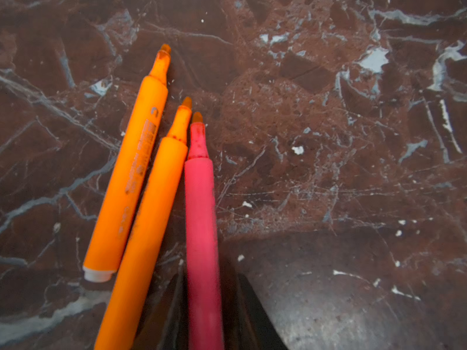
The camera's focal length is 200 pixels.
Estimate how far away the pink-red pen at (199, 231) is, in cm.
10.0
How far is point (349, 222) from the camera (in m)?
0.105
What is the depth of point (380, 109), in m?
0.118
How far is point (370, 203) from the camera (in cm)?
10.7
